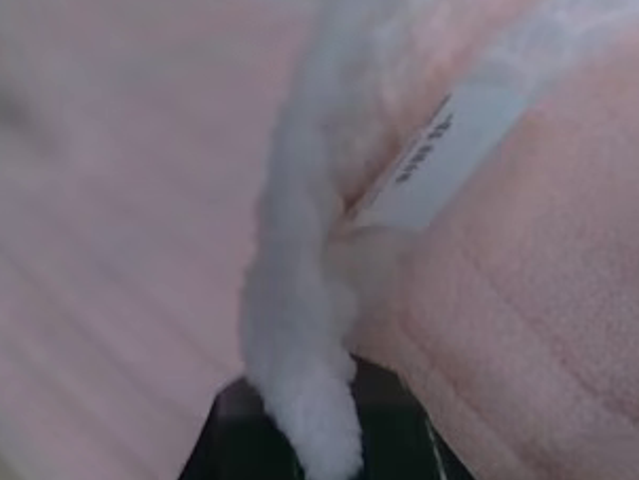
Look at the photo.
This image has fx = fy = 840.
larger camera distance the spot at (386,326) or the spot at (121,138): The spot at (121,138).
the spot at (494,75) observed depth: 10.7 centimetres.
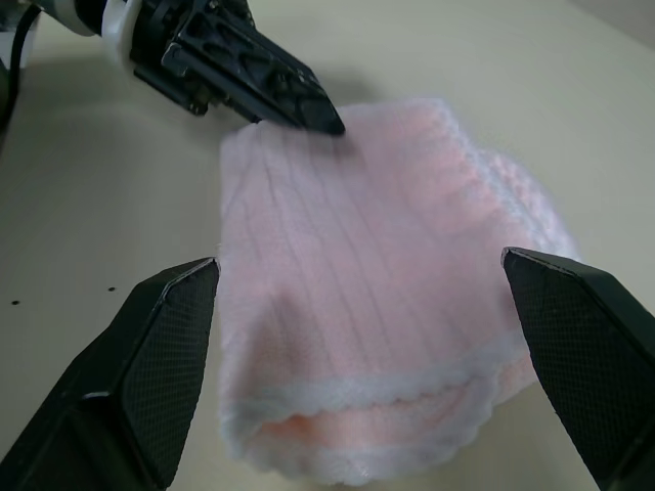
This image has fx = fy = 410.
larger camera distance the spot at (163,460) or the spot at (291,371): The spot at (291,371).
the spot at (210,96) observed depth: 19.9 centimetres.
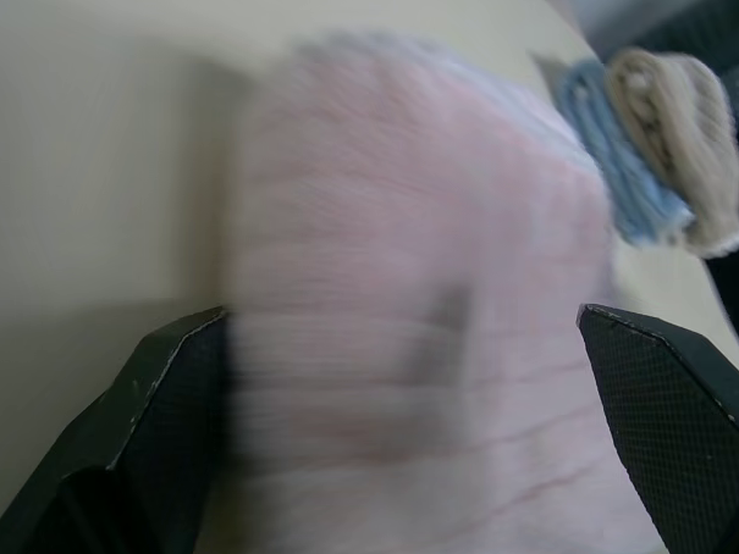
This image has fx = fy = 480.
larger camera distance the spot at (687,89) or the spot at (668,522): The spot at (687,89).
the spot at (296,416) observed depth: 7.8 centimetres.
